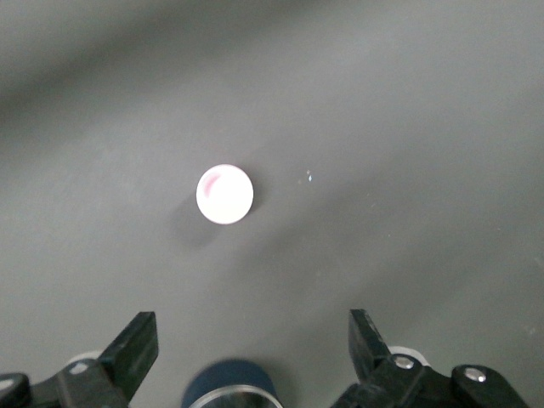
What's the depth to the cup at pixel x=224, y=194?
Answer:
Around 47.5 centimetres
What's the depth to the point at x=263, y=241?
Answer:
Around 54.2 centimetres
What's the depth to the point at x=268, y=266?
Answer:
Around 54.7 centimetres
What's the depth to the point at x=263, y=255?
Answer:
Around 54.4 centimetres
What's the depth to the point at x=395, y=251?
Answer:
Around 59.6 centimetres
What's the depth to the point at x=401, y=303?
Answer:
Around 60.9 centimetres
